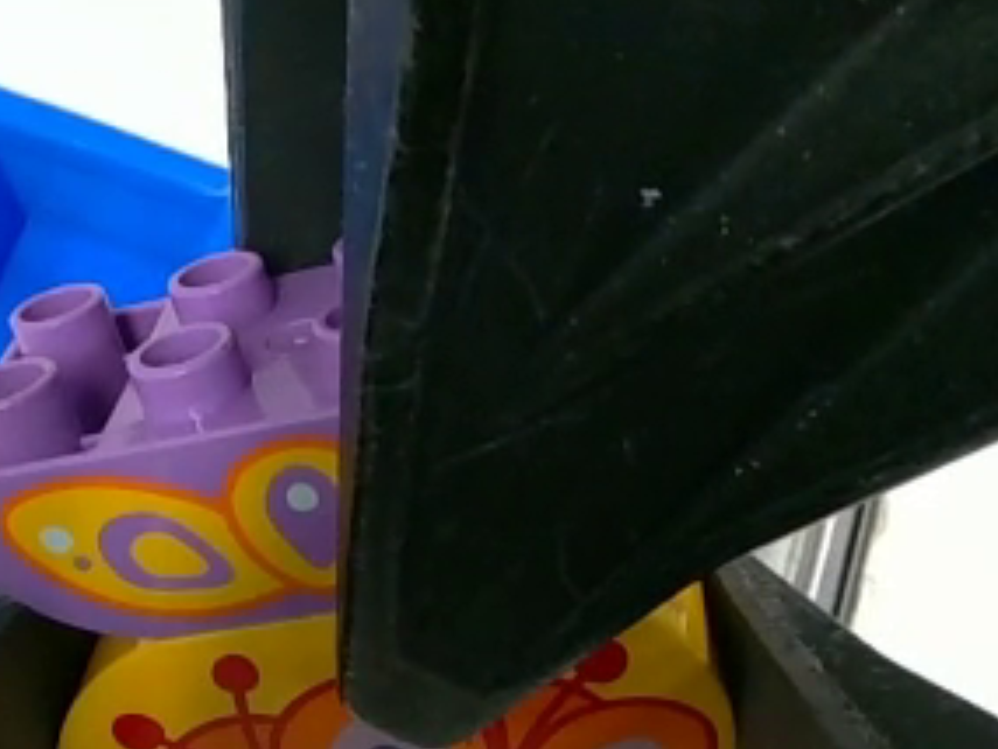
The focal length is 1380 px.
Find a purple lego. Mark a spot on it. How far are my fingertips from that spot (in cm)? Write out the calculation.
Where the fingertips would meet: at (395, 572), depth ≈ 14.9 cm
Purple lego: at (127, 477), depth ≈ 10.8 cm
Ahead = object depth - fingertip depth = 10.8 - 14.9 = -4.1 cm
Right of the fingertips ≈ -1.9 cm
Down from the fingertips ≈ -1.2 cm
Total distance = sqrt(ahead^2 + right^2 + down^2) = sqrt((-4.1)^2 + (-1.9)^2 + (-1.2)^2) = 4.7 cm
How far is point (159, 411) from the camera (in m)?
0.11
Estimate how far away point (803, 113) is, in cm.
8.2
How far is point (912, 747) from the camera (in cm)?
8.9
